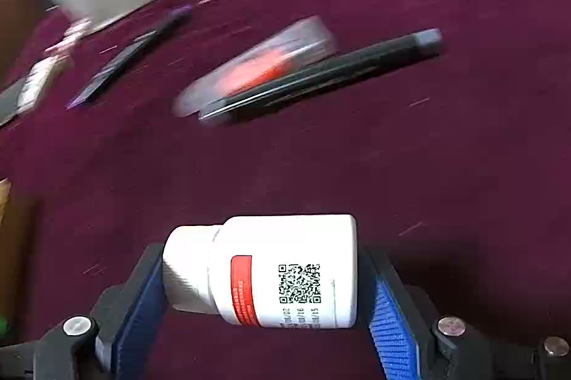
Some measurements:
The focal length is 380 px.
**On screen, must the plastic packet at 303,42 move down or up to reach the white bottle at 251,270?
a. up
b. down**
b

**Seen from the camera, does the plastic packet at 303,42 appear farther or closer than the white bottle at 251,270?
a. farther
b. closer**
a

